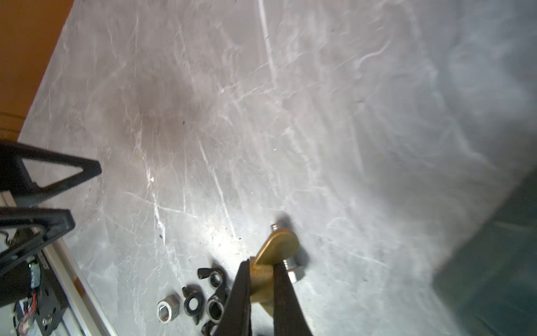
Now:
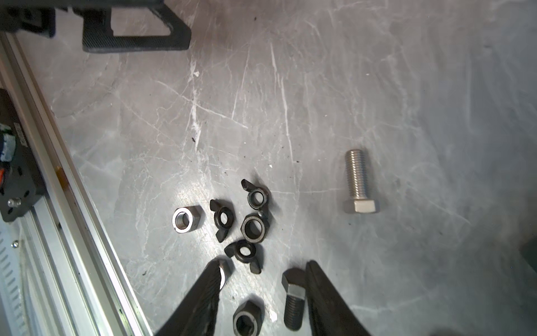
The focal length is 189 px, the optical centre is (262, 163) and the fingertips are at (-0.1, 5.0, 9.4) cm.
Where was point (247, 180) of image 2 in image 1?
[202, 267]
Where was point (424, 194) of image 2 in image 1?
[343, 246]
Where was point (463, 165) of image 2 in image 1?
[368, 212]
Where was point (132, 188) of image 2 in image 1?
[126, 288]
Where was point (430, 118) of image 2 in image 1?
[331, 176]
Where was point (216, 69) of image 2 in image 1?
[165, 172]
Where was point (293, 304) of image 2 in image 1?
out of view
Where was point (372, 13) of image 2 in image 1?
[267, 96]
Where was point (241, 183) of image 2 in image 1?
[198, 272]
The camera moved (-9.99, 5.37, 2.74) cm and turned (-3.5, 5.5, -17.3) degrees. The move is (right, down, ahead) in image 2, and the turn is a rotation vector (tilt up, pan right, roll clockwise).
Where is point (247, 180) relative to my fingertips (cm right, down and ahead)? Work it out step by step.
Same point in image 1: (202, 267)
Lens distortion: small
With the camera's turn undone = (202, 267) rotated by (3.5, -5.5, 17.3) degrees = (156, 231)
Shift in x = 156 − 247 = -91 px
Pixels from centre = 156 − 262 = -106 px
Depth = (focal length × move right − pixels from centre × move ahead) ÷ shift = (189 × (-9.99) − (-106) × 2.74) ÷ (-91) = (-1888.11 − (-290.44)) ÷ (-91) = -1597.67 ÷ (-91) = 17.6 cm
Right of the camera = (x − centre x) × depth ÷ focal length = (247 − 262) × 17.6 ÷ 189 = -1.4 cm
Down from the camera = (y − centre y) × depth ÷ focal length = (180 − 163) × 17.6 ÷ 189 = 1.6 cm
From the fingertips = (right, down, depth) − fingertips = (-1.4, 1.6, 17.6) − (-0.1, 5.0, 9.4) = (-1.3, -3.4, 8.2) cm
Between the fingers? no
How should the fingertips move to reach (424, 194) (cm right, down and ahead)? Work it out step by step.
Same point in image 1: (343, 246)
Lens distortion: small
With the camera's turn undone = (343, 246) rotated by (3.5, -5.5, 17.3) degrees = (296, 247)
Shift in x = 296 − 424 = -128 px
Pixels from centre = 296 − 262 = 34 px
Depth = (focal length × move right − pixels from centre × move ahead) ÷ shift = (189 × (-9.99) − 34 × 2.74) ÷ (-128) = (-1888.11 − 93.16) ÷ (-128) = -1981.27 ÷ (-128) = 15.5 cm
Right of the camera ≈ 13.4 cm
Down from the camera ≈ 2.4 cm
From the fingertips = (right, down, depth) − fingertips = (13.4, 2.4, 15.5) − (-0.1, 5.0, 9.4) = (13.5, -2.6, 6.1) cm
Between the fingers? no
